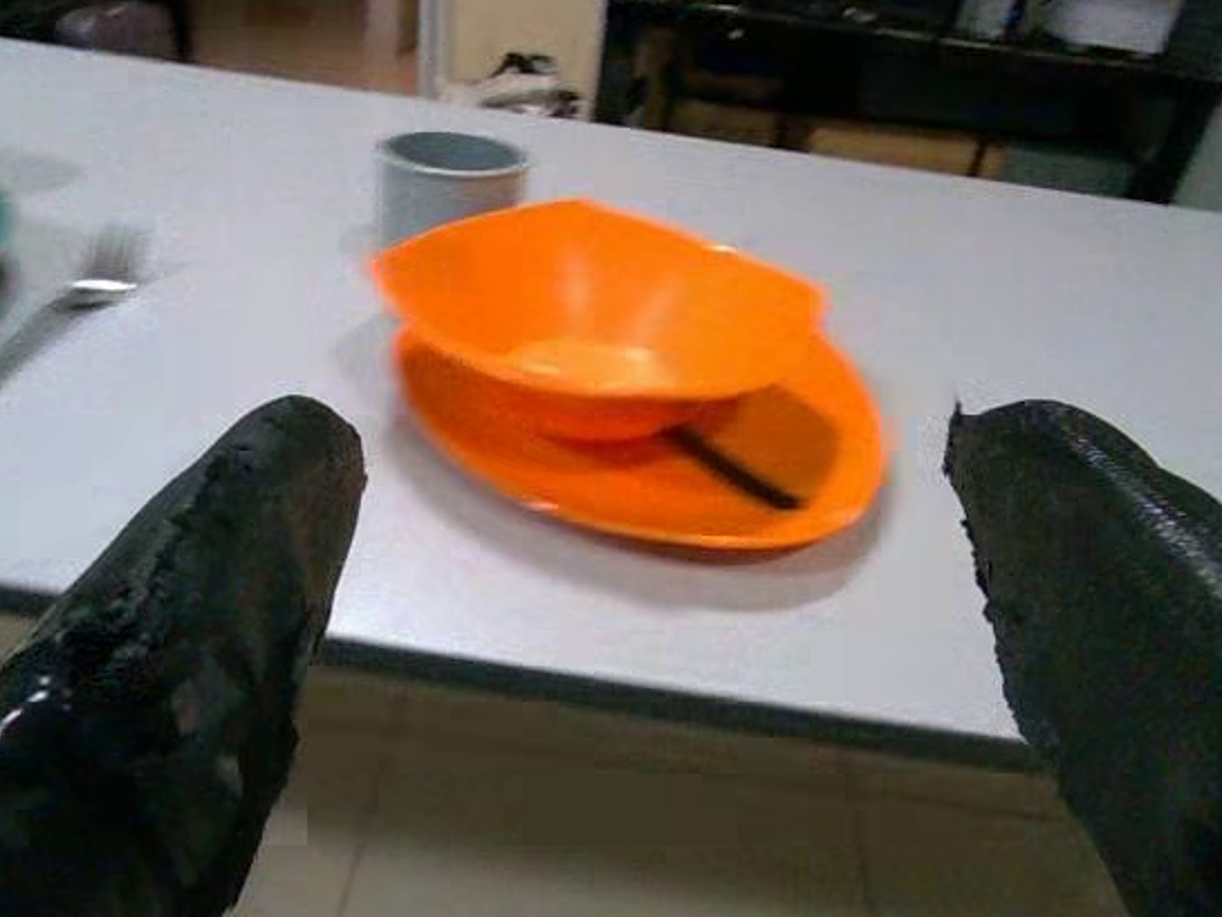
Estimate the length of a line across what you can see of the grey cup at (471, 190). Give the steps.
Actual size ≈ 7.2 cm
Endpoints: (380, 190), (523, 190)
Apparent size = 523 - 380 = 143 px
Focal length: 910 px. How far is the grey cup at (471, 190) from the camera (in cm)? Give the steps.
Depth = focal length · actual size / apparent size = 910 · 7.2 / 143 = 45.8 cm
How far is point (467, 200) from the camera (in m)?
0.45
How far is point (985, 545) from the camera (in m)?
0.09
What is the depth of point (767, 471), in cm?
37.4
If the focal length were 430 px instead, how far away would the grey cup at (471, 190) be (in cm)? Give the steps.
Depth = focal length · actual size / apparent size = 430 · 7.2 / 143 = 21.7 cm
